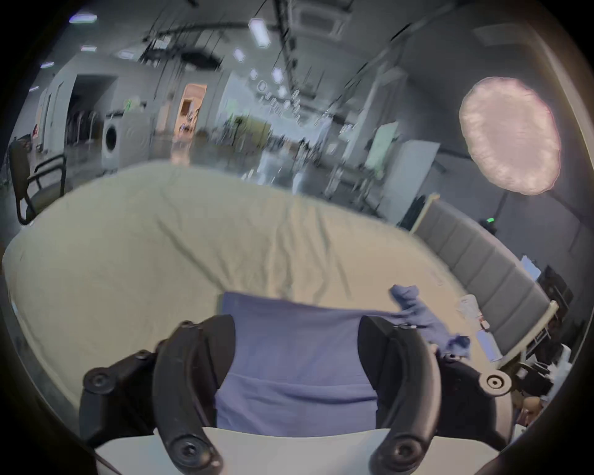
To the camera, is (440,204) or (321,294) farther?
(440,204)

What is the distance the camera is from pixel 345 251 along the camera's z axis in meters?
0.631

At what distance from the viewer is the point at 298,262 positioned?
0.479 meters

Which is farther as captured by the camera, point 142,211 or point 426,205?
point 426,205

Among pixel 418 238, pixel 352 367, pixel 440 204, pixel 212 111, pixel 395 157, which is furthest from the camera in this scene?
pixel 212 111

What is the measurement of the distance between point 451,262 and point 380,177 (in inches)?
125.10

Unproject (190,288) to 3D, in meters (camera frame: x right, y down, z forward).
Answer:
(-0.202, 0.095, 0.285)

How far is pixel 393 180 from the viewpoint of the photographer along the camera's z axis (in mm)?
3206

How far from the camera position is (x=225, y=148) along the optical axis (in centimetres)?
468.6

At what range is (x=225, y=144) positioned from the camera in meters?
5.309

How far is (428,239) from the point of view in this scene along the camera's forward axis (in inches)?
41.41

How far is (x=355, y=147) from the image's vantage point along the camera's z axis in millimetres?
5349

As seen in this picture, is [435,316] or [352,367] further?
[435,316]

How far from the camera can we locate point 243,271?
1.239 feet

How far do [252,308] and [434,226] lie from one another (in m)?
1.299

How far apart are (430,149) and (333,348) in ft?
11.006

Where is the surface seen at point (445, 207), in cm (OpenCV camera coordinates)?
(105.5, -21.6, 95.0)

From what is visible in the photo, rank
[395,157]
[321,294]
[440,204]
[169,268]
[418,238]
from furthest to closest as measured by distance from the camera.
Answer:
[395,157], [418,238], [440,204], [321,294], [169,268]

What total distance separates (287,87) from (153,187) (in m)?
7.649

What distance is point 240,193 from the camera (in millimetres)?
773

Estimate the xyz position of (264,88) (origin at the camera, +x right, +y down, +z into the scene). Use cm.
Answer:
(-134.1, -604.2, 532.6)

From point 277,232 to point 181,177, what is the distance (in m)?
0.588

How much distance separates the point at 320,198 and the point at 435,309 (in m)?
2.871
